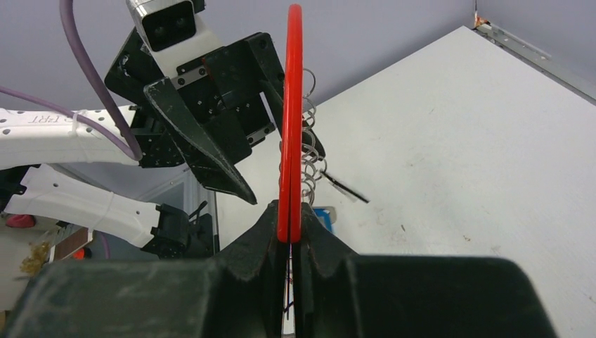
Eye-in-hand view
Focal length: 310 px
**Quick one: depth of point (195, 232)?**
Somewhere near 66.6 cm.

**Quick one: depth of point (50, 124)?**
Somewhere near 35.2 cm.

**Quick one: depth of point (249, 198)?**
Somewhere near 22.8 cm.

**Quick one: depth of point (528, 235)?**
Somewhere near 41.3 cm.

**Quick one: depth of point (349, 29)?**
Somewhere near 67.3 cm.

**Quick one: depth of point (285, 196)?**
Somewhere near 9.4 cm.

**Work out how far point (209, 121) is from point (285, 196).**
Close to 20.2 cm.

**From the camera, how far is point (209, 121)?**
Its depth is about 27.4 cm.

